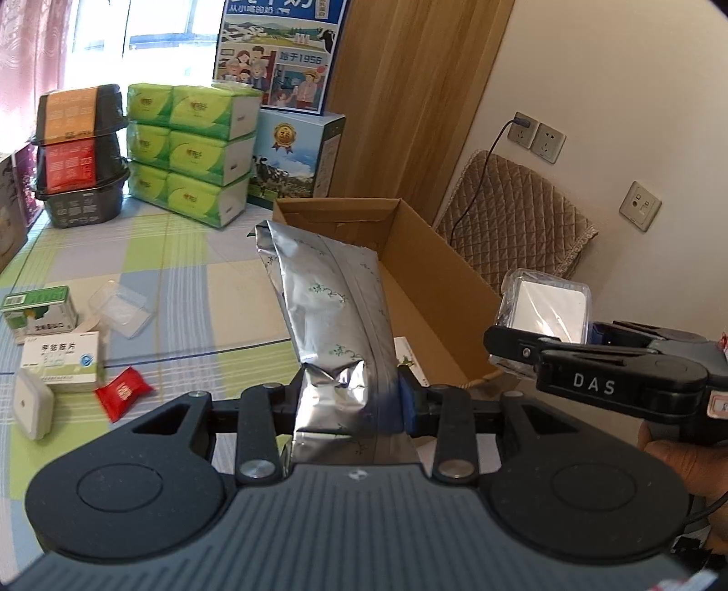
Taking depth into account, the point at x=187, y=260 and the point at x=649, y=265 are 924 mm apart.
The 3D distance between the point at x=626, y=366 and the point at x=224, y=149 comes to 560 mm.
The estimated depth of the point at x=224, y=149 from the camera is 484 mm.
From the lens, the point at x=212, y=317 is about 432 mm away.
The z-distance from the camera to the point at x=403, y=147 is 868 mm.
Of the two, the point at x=251, y=20 and the point at x=649, y=265, the one nearest the camera is the point at x=251, y=20.
